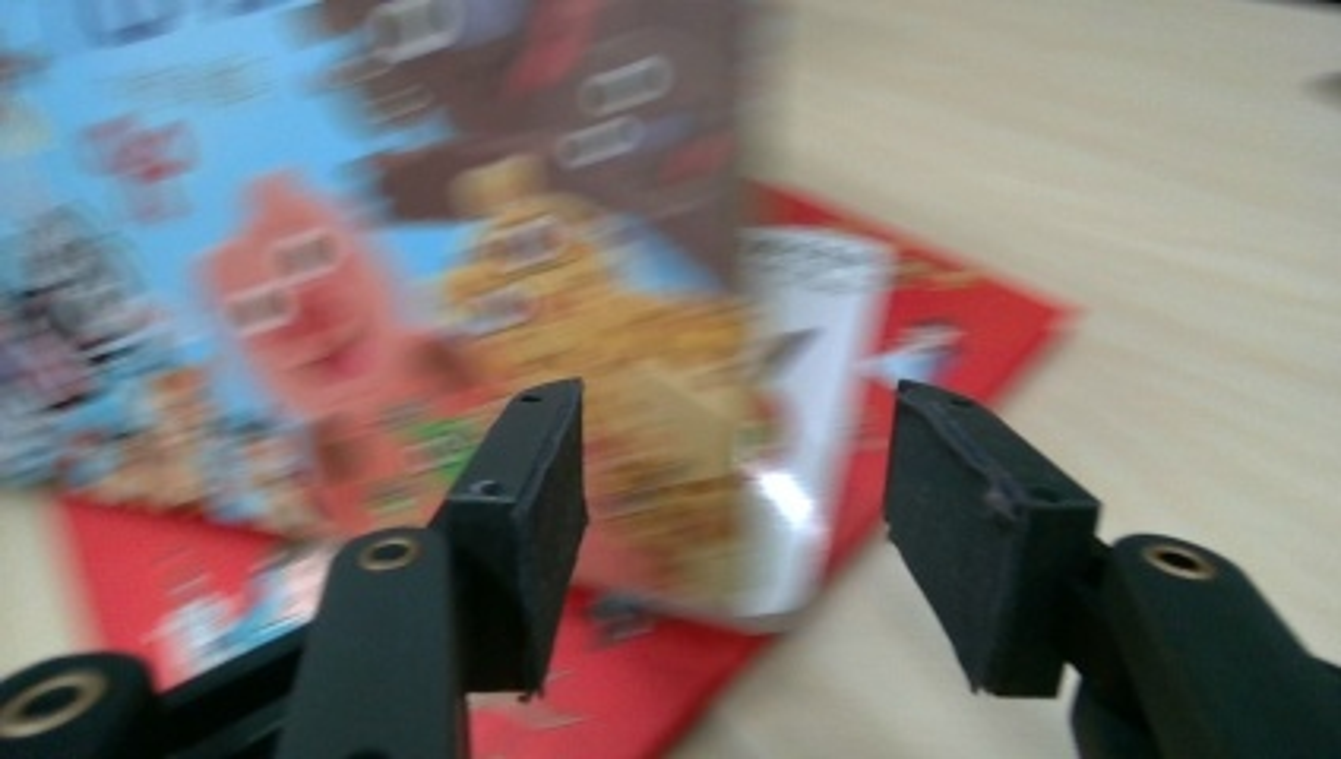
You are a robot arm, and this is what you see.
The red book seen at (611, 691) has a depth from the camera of 14 centimeters.
